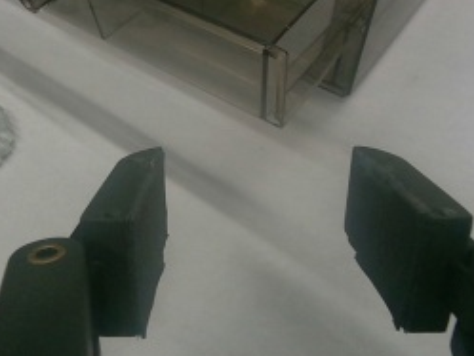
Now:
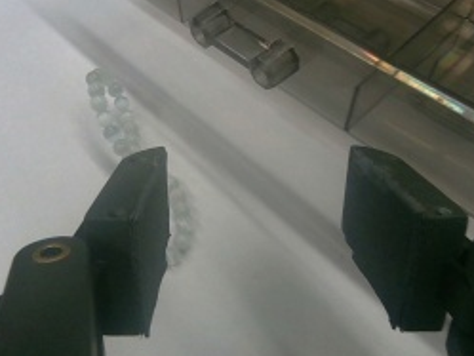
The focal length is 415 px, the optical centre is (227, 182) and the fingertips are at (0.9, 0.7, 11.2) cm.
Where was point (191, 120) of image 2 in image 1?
[23, 68]
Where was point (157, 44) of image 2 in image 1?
out of view
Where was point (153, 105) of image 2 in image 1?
out of view
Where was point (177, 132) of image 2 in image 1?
[8, 76]
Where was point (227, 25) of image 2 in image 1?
out of view
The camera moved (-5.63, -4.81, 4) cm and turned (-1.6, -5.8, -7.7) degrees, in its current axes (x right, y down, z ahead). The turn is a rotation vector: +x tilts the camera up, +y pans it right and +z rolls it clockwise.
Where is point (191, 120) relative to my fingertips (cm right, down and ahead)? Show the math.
Match in image 1: (23, 68)
Lens distortion: small
With the camera's turn undone = (23, 68) rotated by (1.6, 5.8, 7.7) degrees = (88, 38)
Shift in x = 88 − 191 = -103 px
Pixels from centre = 88 − 227 = -139 px
Depth = (focal length × move right − pixels from centre × move ahead) / shift = (415 × (-5.63) − (-139) × 4) / (-103) = (-2336.45 − (-556)) / (-103) = -1780.45 / (-103) = 17.3 cm
Right of the camera = (x − centre x) × depth / focal length = (191 − 227) × 17.3 / 415 = -1.5 cm
Down from the camera = (y − centre y) × depth / focal length = (120 − 182) × 17.3 / 415 = -2.6 cm
From the fingertips = (right, down, depth) − fingertips = (-1.5, -2.6, 17.3) − (0.9, 0.7, 11.2) = (-2.4, -3.3, 6.1) cm
Is that point where the fingertips would close? no
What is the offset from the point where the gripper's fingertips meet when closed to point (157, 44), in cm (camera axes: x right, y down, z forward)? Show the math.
Match in image 1: out of view, so can't triangulate
Depth by eye ≈ 19.2 cm
Right of the camera = (x − centre x) × depth / focal length = (157 − 227) × 19.2 / 415 = -3.2 cm
Down from the camera = (y − centre y) × depth / focal length = (44 − 182) × 19.2 / 415 = -6.4 cm
From the fingertips = (right, down, depth) − fingertips = (-3.2, -6.4, 19.2) − (0.9, 0.7, 11.2) = (-4.1, -7.1, 8.0) cm
Is that point where the fingertips would close? no
